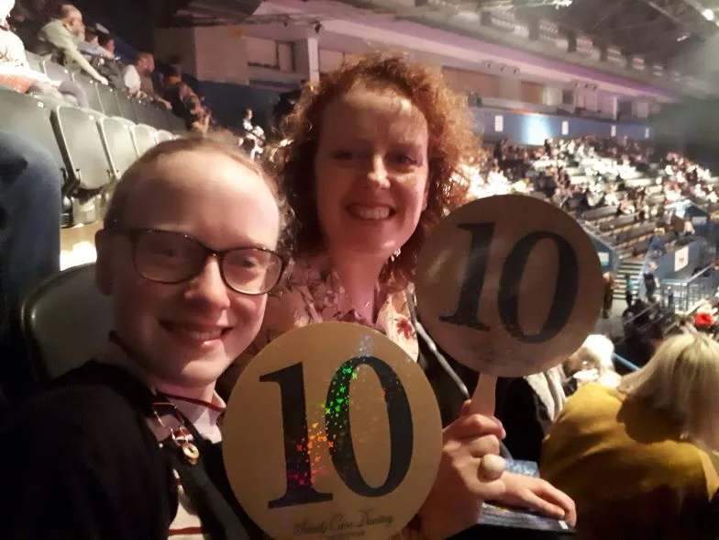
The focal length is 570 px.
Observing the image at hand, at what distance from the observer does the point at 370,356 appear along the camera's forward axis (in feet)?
1.53

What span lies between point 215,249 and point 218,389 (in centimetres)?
24

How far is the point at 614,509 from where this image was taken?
4.62 feet

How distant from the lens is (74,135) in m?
1.77

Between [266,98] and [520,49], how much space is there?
42.7 inches

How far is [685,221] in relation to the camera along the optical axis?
2.39m

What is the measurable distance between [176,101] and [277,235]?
1.80 metres

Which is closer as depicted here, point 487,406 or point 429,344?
point 487,406

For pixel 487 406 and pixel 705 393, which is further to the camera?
pixel 705 393

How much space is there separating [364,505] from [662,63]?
7.74ft

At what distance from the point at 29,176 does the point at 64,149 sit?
1.25m

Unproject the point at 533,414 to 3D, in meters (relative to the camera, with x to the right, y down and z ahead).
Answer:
(0.27, 0.22, 0.88)

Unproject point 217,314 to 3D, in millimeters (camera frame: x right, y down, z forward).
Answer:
(-121, 38, 489)

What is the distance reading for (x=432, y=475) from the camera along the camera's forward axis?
0.48 meters

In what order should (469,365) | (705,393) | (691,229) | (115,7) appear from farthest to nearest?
1. (691,229)
2. (115,7)
3. (705,393)
4. (469,365)

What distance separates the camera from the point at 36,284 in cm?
65

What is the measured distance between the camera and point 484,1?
2018mm

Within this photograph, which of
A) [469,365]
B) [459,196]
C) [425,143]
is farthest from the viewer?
[459,196]

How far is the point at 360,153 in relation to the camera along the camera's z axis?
2.36 feet

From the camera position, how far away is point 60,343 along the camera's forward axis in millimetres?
626

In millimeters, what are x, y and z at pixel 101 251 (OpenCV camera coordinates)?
(-243, -18, 539)

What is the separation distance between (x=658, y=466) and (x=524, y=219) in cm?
115

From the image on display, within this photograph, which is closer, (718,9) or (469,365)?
(469,365)
